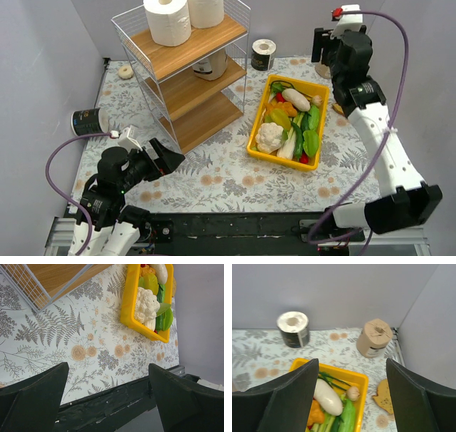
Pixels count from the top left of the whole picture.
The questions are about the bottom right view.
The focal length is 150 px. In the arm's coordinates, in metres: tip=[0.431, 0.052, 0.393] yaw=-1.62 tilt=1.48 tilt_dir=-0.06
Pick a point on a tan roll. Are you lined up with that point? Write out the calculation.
Tan roll: pixel (374, 338)
Going straight down, the gripper lands at: (337, 414)
Gap right in the image ~ 0.106 m
Gap up in the image ~ 0.231 m
Image right, in the arm's axes = (cos(yaw), sin(yaw)) = (cos(-1.62), sin(-1.62)) = (-0.049, -0.999)
Image up, in the arm's axes = (-sin(yaw), cos(yaw)) = (0.999, -0.049)
Move = gap right * image right + gap up * image up = 0.106 * (-0.049, -0.999) + 0.231 * (0.999, -0.049) = (0.226, -0.117) m
New position = tip + move = (0.431, 0.052) + (0.226, -0.117) = (0.657, -0.065) m
Distance to move = sqrt(0.226**2 + (-0.117)**2) = 0.254 m
Lined up (within 0.02 m)? 0.254 >= 0.02, so no
